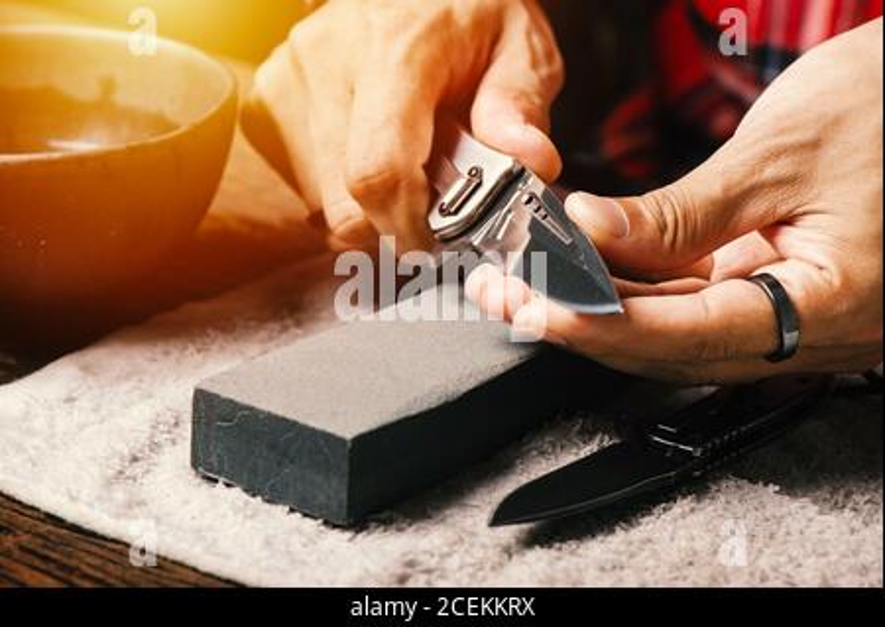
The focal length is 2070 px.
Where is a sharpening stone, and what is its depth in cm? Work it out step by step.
Location: (378, 411)
Opposite edges: (193, 447), (606, 372)
Apparent size = √((606 − 193)² + (447 − 372)²) = 420 px
Real size ≈ 15.1 cm
Distance from the camera = focal length × real size ÷ apparent size = 2070 × 15.1 ÷ 420 = 74.4 cm
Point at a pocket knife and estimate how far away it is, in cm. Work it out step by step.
Location: (667, 447)
Opposite edges: (490, 521), (832, 380)
Apparent size = √((832 − 490)² + (521 − 380)²) = 370 px
Real size ≈ 13.3 cm
Distance from the camera = focal length × real size ÷ apparent size = 2070 × 13.3 ÷ 370 = 74.4 cm
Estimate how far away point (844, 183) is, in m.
0.68
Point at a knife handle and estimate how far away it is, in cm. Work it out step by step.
Location: (738, 419)
Opposite edges: (655, 447), (832, 386)
Apparent size = √((832 − 655)² + (447 − 386)²) = 187 px
Real size ≈ 6.9 cm
Distance from the camera = focal length × real size ÷ apparent size = 2070 × 6.9 ÷ 187 = 76.4 cm
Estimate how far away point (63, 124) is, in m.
0.94
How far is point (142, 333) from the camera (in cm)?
87.3
